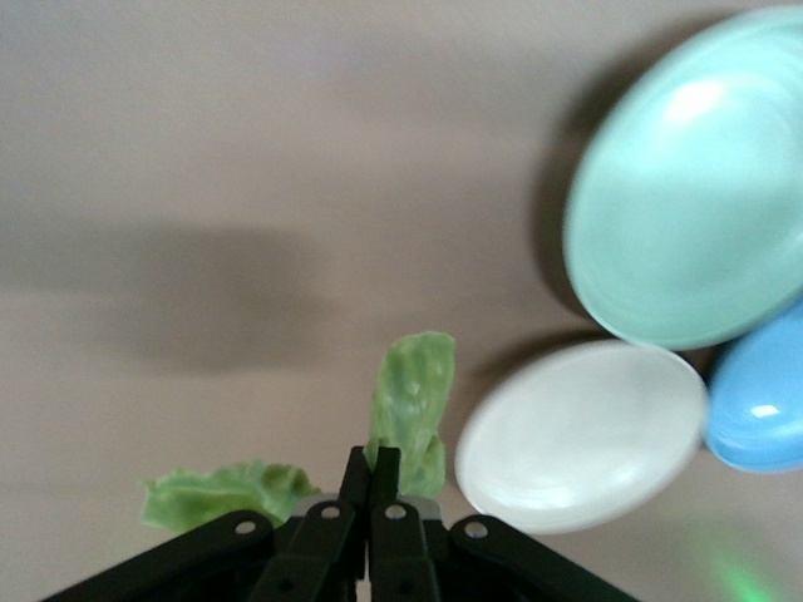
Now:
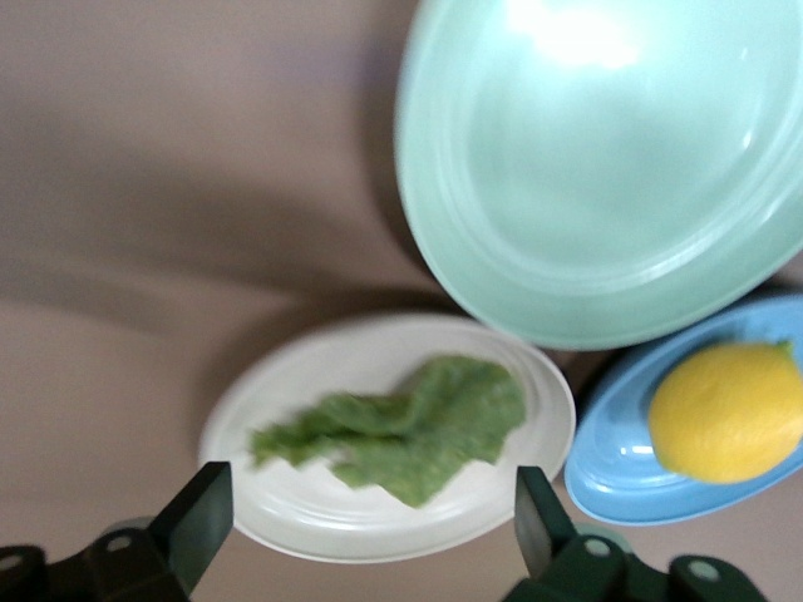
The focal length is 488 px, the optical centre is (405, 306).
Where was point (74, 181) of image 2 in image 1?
[379, 312]
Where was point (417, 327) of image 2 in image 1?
[585, 354]
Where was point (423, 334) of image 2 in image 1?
[588, 357]
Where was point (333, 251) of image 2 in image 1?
[523, 317]
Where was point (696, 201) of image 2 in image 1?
[761, 230]
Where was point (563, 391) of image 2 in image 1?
[693, 376]
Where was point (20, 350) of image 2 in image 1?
[342, 416]
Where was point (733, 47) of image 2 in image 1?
[760, 140]
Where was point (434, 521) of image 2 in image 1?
[611, 490]
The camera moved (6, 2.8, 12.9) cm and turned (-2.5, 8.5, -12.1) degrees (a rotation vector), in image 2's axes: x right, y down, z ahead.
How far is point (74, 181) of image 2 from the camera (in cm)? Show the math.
Same point in image 1: (379, 312)
Lens distortion: small
Corrected for the turn = (379, 312) rotated by (2.5, -8.5, 12.1) degrees = (307, 277)
Shift in x = 307 - 74 = 233 px
Pixels from centre = 307 - 405 = -98 px
Depth = (focal length * move right - pixels from centre * move ahead) / shift = (488 * 6 - (-98) * 12.9) / 233 = (2928 - (-1264.2)) / 233 = 4192.2 / 233 = 18.0 cm
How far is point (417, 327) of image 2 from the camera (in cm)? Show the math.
Same point in image 1: (585, 354)
Lens distortion: small
Corrected for the turn = (585, 354) rotated by (2.5, -8.5, 12.1) degrees = (495, 359)
Shift in x = 495 - 417 = 78 px
Pixels from centre = 495 - 405 = 90 px
Depth = (focal length * move right - pixels from centre * move ahead) / shift = (488 * 6 - 90 * 12.9) / 78 = (2928 - 1161) / 78 = 1767 / 78 = 22.7 cm
